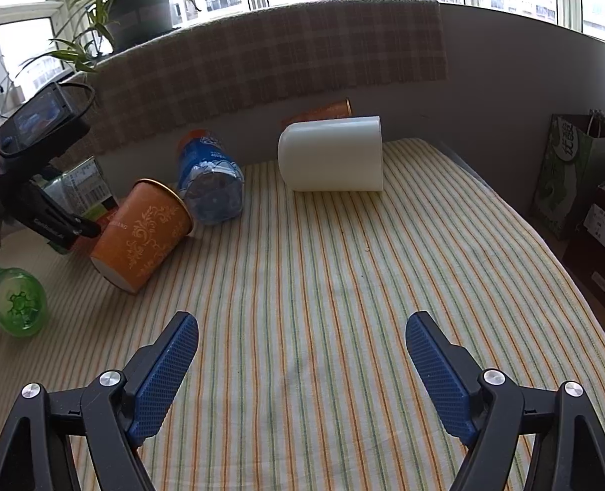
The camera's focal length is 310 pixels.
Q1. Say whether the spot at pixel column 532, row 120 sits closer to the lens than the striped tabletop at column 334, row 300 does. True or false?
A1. False

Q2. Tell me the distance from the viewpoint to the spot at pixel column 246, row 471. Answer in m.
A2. 0.13 m

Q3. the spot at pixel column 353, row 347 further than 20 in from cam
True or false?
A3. False

